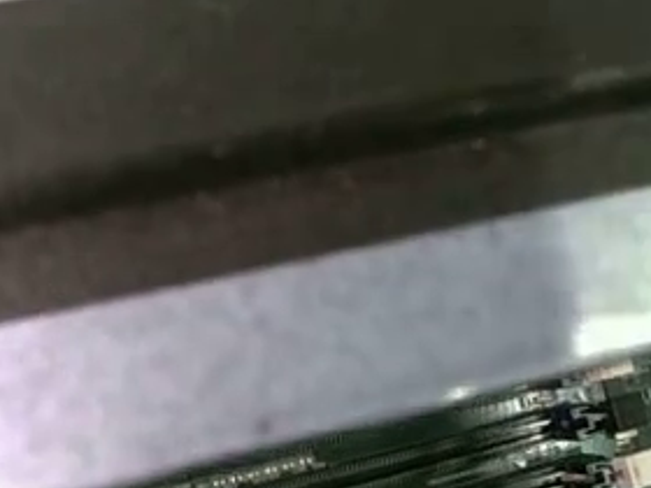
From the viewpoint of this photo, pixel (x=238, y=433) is 34 mm away.
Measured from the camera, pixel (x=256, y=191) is 35 mm away.
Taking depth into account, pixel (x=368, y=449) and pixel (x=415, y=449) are 9 mm apart.
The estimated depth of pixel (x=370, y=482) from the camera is 179 mm.
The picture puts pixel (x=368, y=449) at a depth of 180 mm.
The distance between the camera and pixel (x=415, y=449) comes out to 181 mm.
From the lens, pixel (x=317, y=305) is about 35 mm away.
